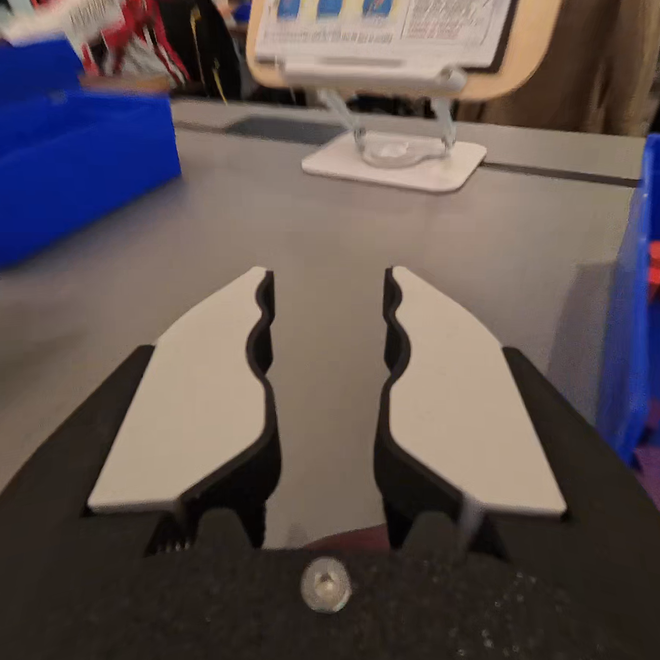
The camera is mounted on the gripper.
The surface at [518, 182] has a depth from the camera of 0.476 metres.
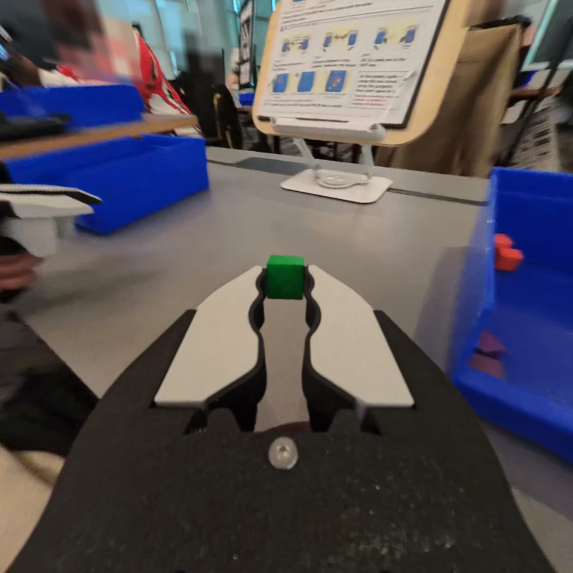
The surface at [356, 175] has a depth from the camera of 0.595 metres.
